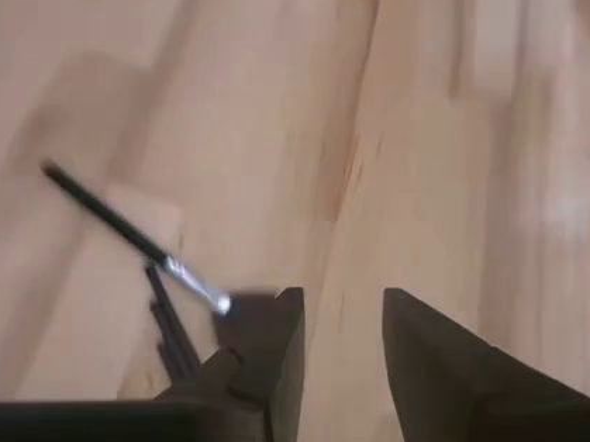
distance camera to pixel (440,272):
30 centimeters.
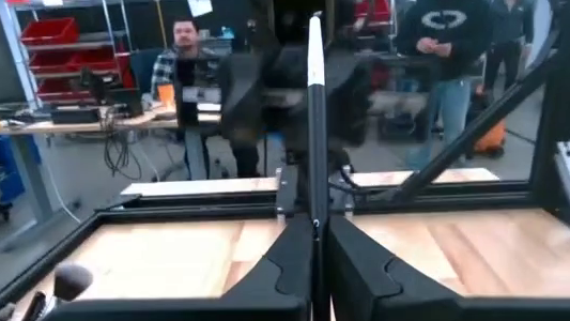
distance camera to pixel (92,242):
53 centimeters.
